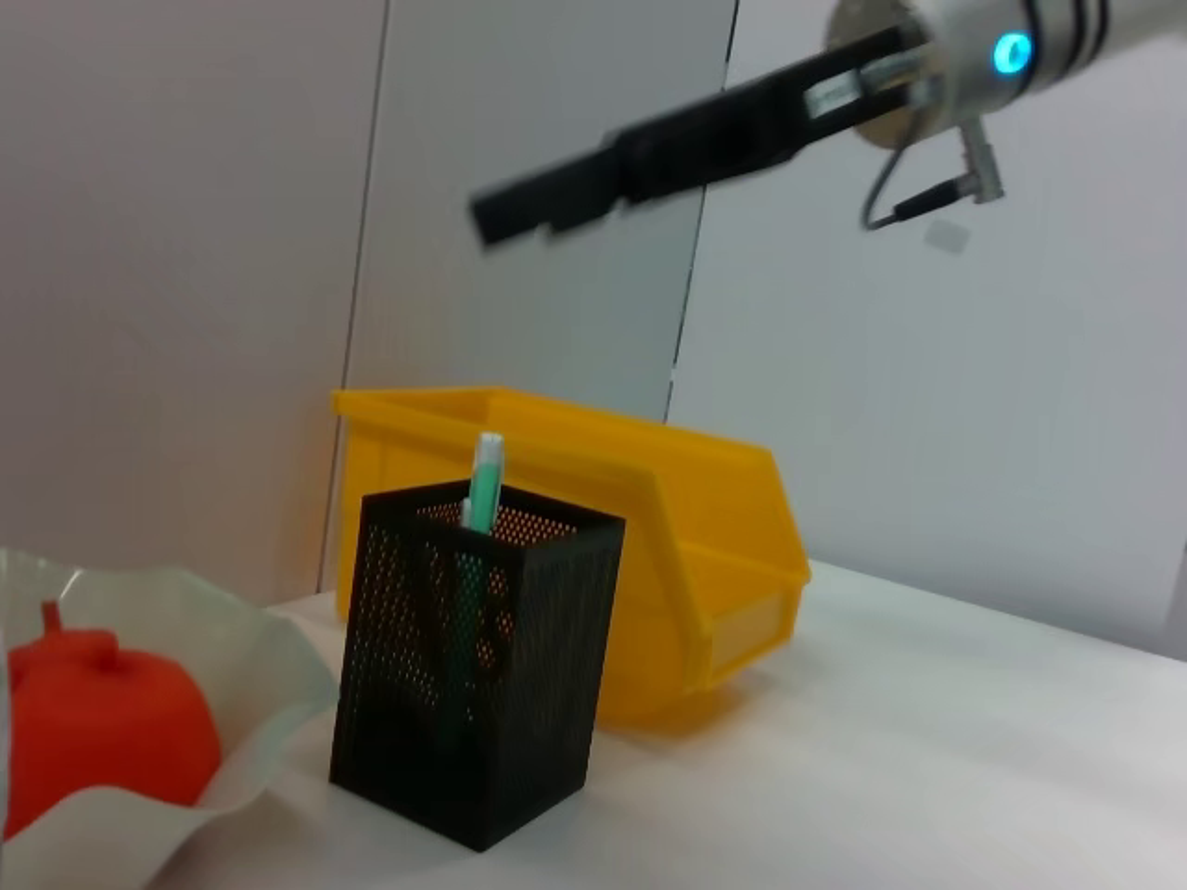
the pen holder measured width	9.5 cm
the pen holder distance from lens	38.2 cm
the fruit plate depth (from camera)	40.3 cm
